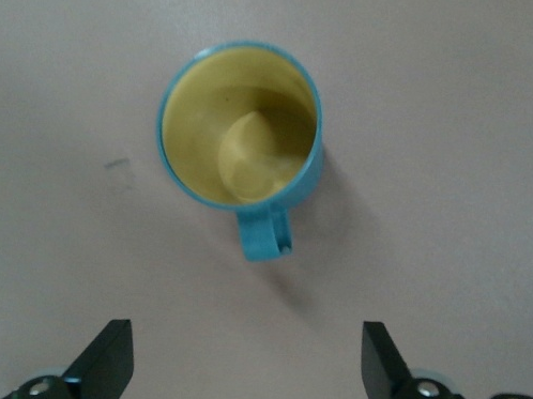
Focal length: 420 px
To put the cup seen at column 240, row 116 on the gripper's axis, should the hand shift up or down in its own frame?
up
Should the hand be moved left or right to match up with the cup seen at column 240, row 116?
left
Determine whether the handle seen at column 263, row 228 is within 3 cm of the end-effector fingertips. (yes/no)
no
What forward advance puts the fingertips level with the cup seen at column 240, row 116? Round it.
13 cm
